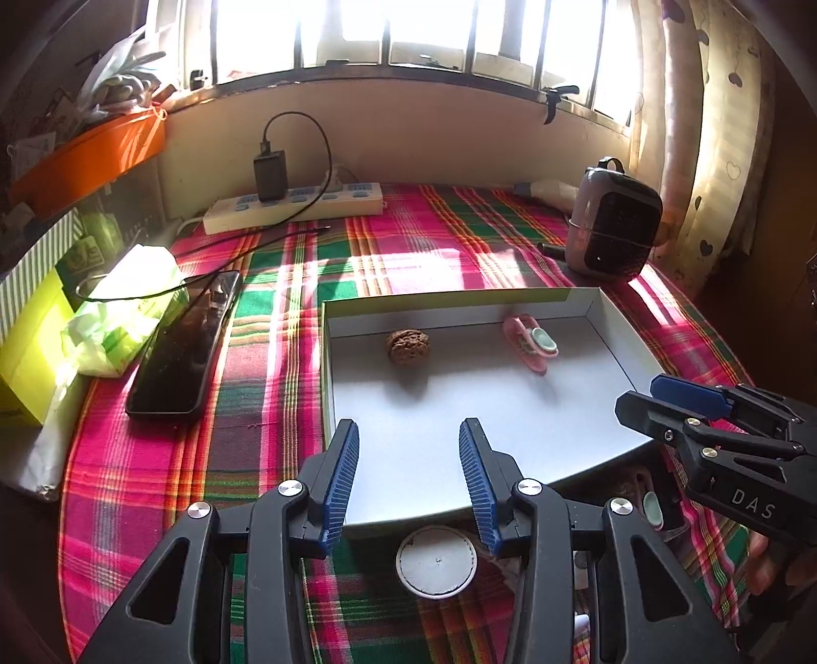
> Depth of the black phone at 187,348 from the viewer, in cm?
I'd estimate 20.8 centimetres.
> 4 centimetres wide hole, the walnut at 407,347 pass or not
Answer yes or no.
Yes
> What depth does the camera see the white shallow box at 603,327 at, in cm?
I'd say 25.0 centimetres.
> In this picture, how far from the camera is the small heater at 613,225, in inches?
Estimated at 10.7 inches.
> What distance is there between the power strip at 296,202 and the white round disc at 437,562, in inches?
Best guess: 16.2 inches.
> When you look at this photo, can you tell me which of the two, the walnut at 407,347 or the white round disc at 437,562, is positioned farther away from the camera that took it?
The more distant is the walnut.
